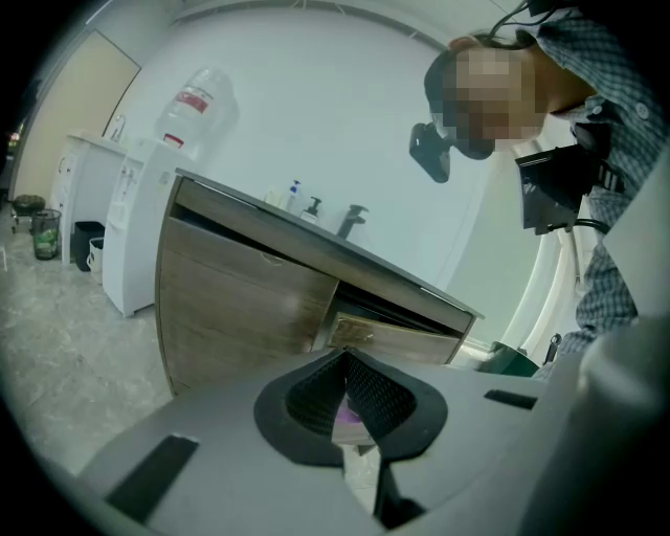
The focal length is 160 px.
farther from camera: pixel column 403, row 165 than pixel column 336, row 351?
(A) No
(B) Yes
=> B
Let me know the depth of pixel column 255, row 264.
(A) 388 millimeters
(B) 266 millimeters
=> B
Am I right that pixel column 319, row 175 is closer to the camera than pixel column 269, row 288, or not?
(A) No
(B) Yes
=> A
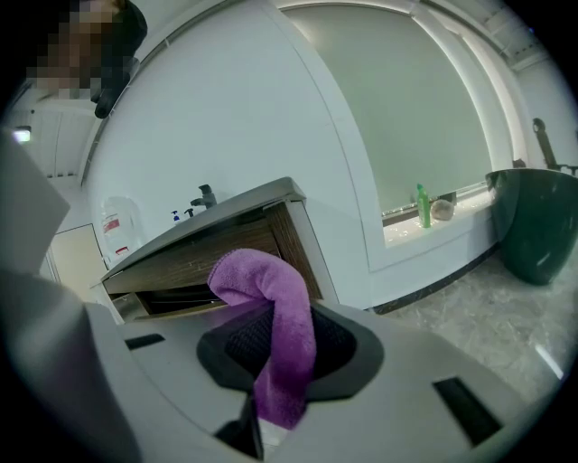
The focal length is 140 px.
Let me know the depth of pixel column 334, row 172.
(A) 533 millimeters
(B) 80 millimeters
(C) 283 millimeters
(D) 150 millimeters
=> A
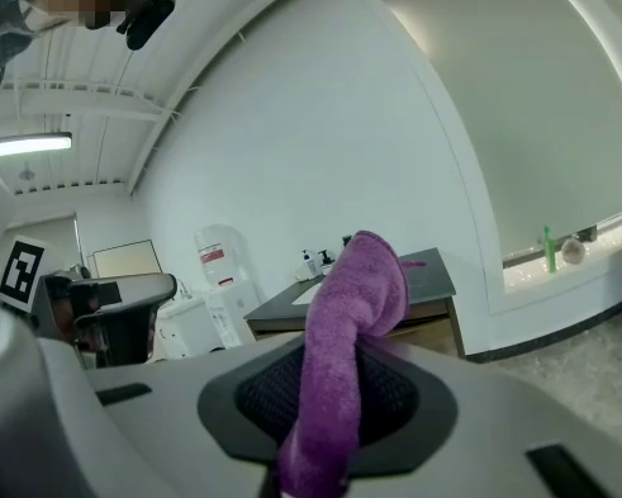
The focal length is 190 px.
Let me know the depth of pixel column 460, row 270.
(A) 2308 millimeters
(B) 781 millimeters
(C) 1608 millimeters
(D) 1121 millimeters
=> B
